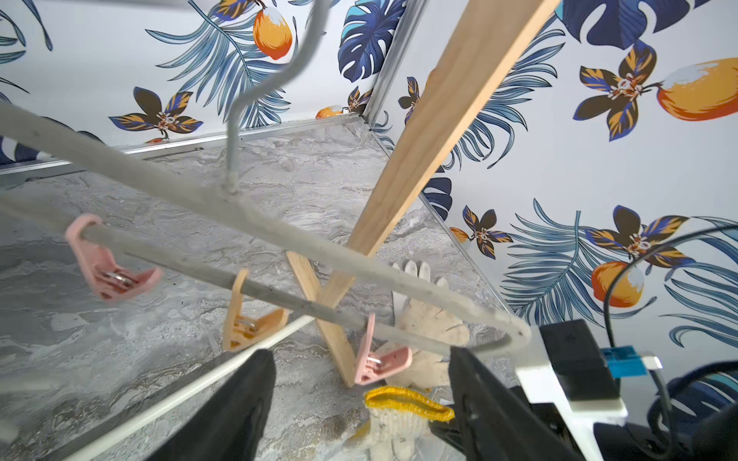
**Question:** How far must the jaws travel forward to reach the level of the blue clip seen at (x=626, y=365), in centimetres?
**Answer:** 4.8 centimetres

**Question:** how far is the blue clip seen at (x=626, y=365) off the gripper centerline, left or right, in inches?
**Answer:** right 6.8 inches

